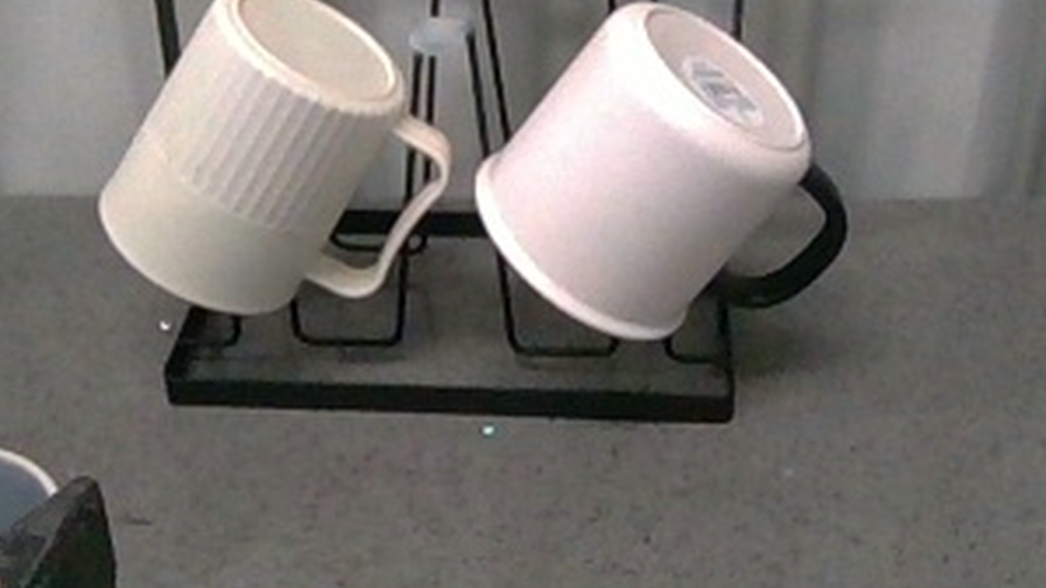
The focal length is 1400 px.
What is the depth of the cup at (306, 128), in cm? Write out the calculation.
True span ≈ 11.4 cm
Endpoints: (199, 302), (366, 34)
Apparent span = √((366 − 199)² + (302 − 34)²) = 316 px
Distance = focal length × true span ÷ apparent span = 1400 × 11.4 ÷ 316 = 50.5 cm
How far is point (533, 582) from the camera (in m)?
0.47
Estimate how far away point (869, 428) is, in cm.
54.6
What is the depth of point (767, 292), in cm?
53.2
